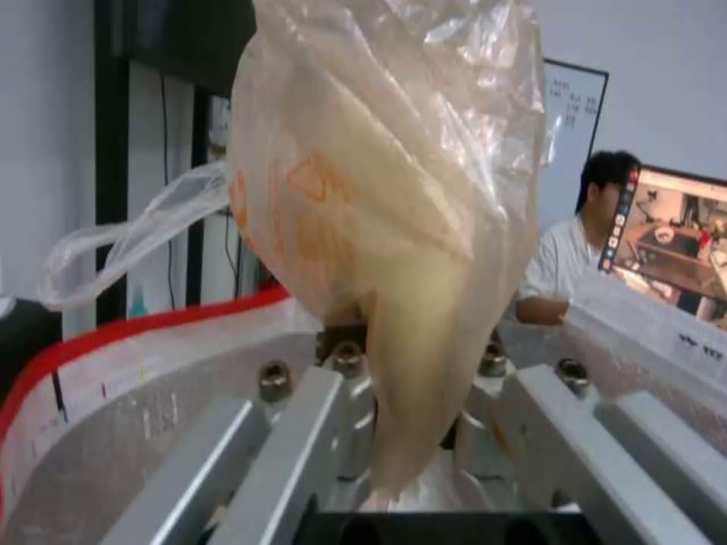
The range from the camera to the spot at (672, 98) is 2.65 m.
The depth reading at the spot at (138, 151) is 0.97 m.
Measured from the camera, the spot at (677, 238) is 1.01 m away.
